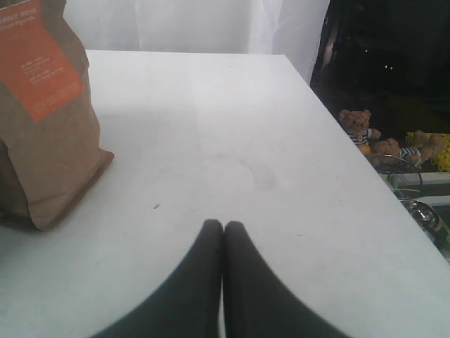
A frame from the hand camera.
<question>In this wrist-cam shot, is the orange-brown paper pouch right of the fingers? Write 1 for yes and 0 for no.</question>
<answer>0</answer>
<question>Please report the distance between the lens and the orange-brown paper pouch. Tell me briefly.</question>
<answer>0.288 metres.</answer>
